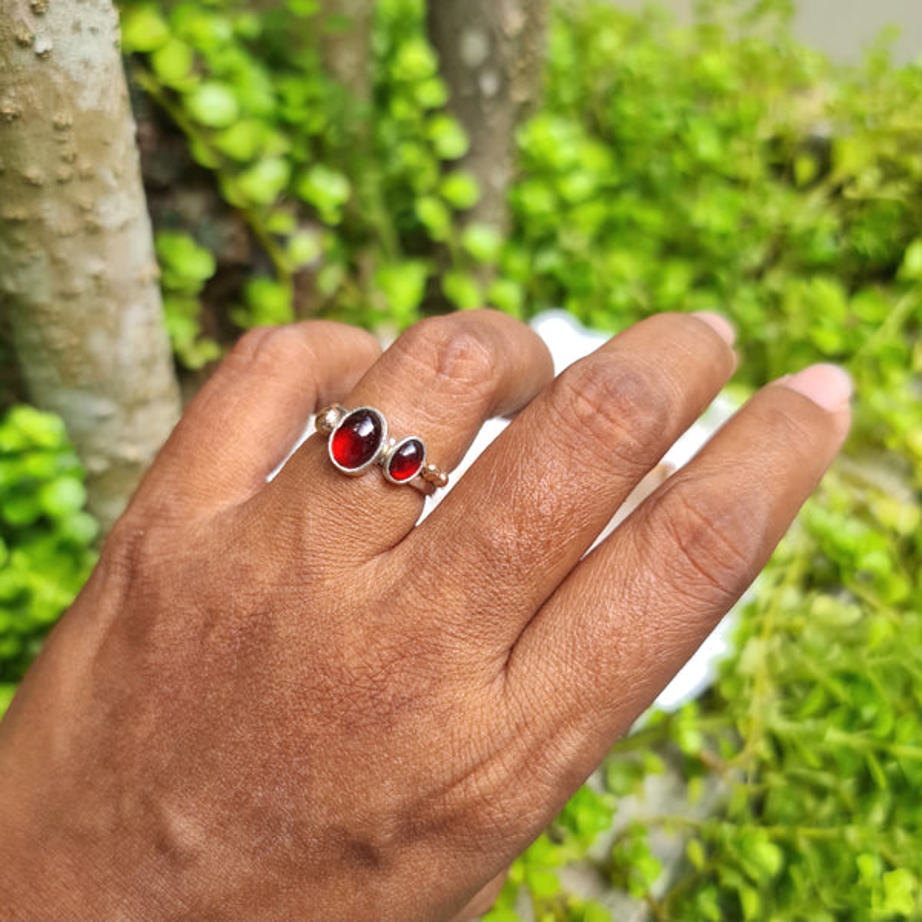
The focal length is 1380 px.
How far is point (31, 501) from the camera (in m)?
0.251
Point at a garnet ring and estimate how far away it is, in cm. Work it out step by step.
Pixel: (375, 446)
Edges: (315, 418), (447, 481)
Size in the image = √((447 − 315)² + (481 − 418)²) = 146 px
Actual size ≈ 2.0 cm
Depth = focal length × actual size ÷ size in the image = 1380 × 2.0 ÷ 146 = 18.9 cm
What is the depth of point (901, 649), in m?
0.256
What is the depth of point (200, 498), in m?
0.208
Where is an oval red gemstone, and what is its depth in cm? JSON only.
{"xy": [357, 438], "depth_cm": 19.0}
